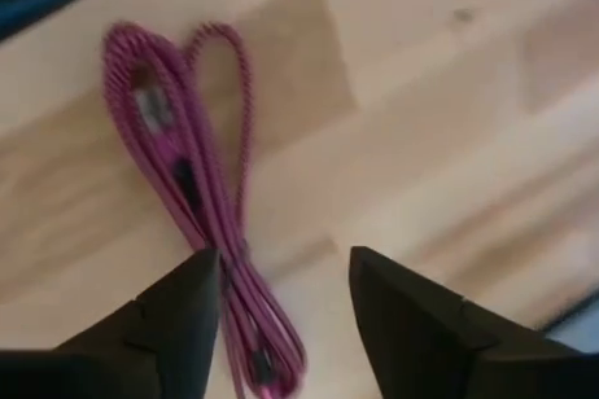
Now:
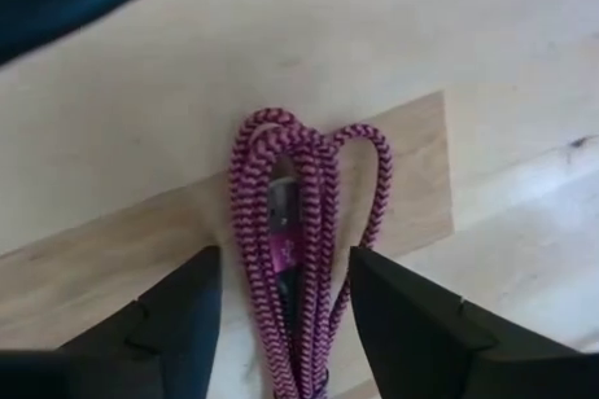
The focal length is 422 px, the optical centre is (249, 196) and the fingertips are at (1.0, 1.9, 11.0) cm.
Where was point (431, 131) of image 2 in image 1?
[314, 15]
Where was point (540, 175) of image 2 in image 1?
[432, 49]
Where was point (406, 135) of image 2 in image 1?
[290, 19]
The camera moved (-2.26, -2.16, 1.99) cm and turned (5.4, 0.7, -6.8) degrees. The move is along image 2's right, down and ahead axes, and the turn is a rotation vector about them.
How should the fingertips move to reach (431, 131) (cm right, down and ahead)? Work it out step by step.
Match in image 1: (314, 15)
Lens distortion: small
With the camera's turn undone = (314, 15) rotated by (-5.4, -0.7, 6.8) degrees = (325, 69)
Shift in x = 325 − 431 = -106 px
Pixels from centre = 325 − 249 = 76 px
Depth = (focal length × move right − pixels from centre × move ahead) ÷ shift = (422 × (-2.26) − 76 × 1.99) ÷ (-106) = (-953.72 − 151.24) ÷ (-106) = -1104.96 ÷ (-106) = 10.4 cm
Right of the camera = (x − centre x) × depth ÷ focal length = (431 − 249) × 10.4 ÷ 422 = 4.5 cm
Down from the camera = (y − centre y) × depth ÷ focal length = (131 − 196) × 10.4 ÷ 422 = -1.6 cm
Offset = (right, down, depth) − fingertips = (4.5, -1.6, 10.4) − (1.0, 1.9, 11.0) = (3.5, -3.5, -0.6) cm
Would closing now pinch that exact spot? no
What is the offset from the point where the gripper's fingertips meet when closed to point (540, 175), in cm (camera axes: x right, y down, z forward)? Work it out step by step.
Match in image 1: (432, 49)
Lens distortion: small
With the camera's turn undone = (432, 49) rotated by (-5.4, -0.7, 6.8) degrees = (435, 114)
Shift in x = 435 − 540 = -105 px
Pixels from centre = 435 − 249 = 186 px
Depth = (focal length × move right − pixels from centre × move ahead) ÷ shift = (422 × (-2.26) − 186 × 1.99) ÷ (-105) = (-953.72 − 370.14) ÷ (-105) = -1323.86 ÷ (-105) = 12.6 cm
Right of the camera = (x − centre x) × depth ÷ focal length = (540 − 249) × 12.6 ÷ 422 = 8.7 cm
Down from the camera = (y − centre y) × depth ÷ focal length = (175 − 196) × 12.6 ÷ 422 = -0.6 cm
Offset = (right, down, depth) − fingertips = (8.7, -0.6, 12.6) − (1.0, 1.9, 11.0) = (7.7, -2.5, 1.6) cm
Would closing now pinch that exact spot? no
